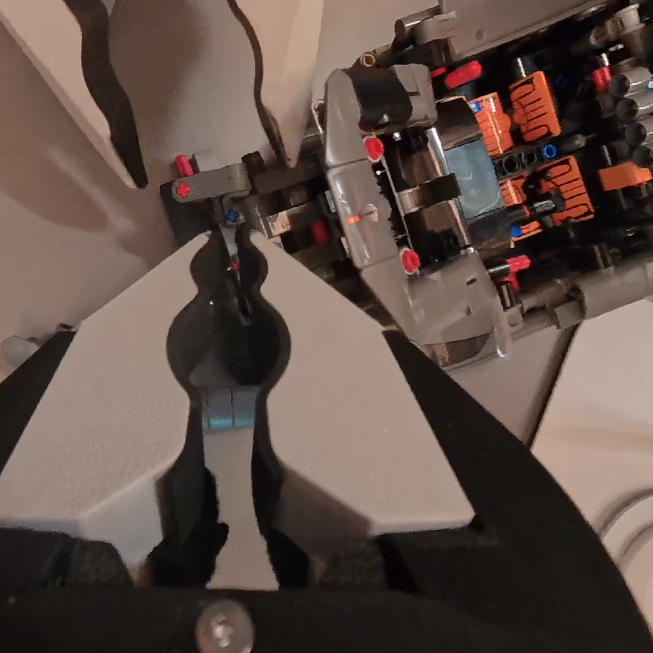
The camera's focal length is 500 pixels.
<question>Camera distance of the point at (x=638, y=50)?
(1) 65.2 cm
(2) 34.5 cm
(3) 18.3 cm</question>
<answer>3</answer>
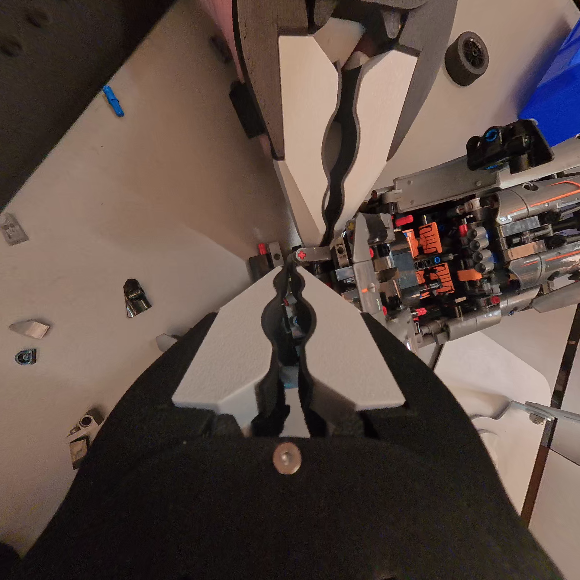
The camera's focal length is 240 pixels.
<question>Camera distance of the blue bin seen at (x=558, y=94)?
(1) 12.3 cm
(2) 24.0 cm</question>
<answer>2</answer>
